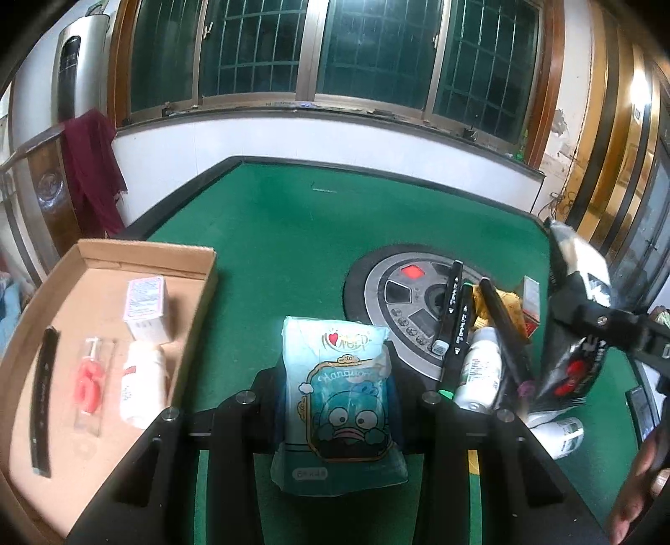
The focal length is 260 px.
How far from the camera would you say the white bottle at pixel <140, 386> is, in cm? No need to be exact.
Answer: 11 cm
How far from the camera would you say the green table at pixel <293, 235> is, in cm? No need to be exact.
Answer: 31 cm
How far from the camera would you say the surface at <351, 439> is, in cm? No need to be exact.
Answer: 8 cm
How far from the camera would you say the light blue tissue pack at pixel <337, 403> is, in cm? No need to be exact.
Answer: 9 cm
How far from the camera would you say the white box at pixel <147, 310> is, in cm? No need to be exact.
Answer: 14 cm
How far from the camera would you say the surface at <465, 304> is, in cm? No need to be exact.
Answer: 22 cm
